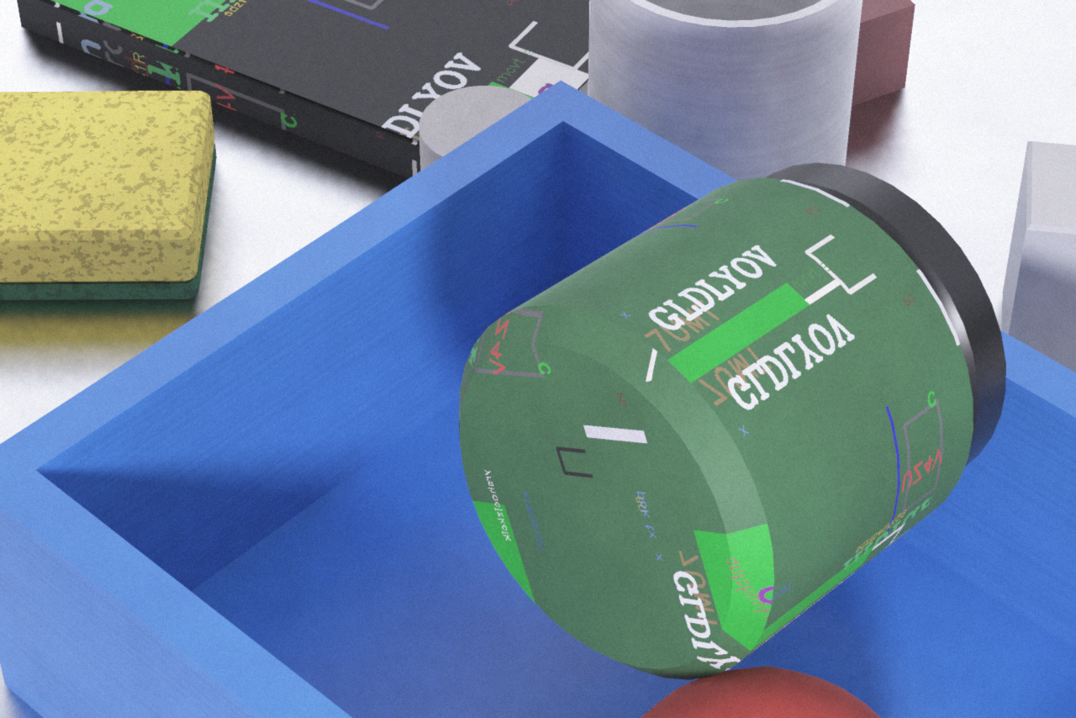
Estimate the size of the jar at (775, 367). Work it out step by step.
Physical size ≈ 12.3 cm
Edges: (511, 574), (948, 234)
Size in pixels = √((948 − 511)² + (574 − 234)²) = 554 px
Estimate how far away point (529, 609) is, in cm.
64.3
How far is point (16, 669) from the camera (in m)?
0.618
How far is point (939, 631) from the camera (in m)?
0.638
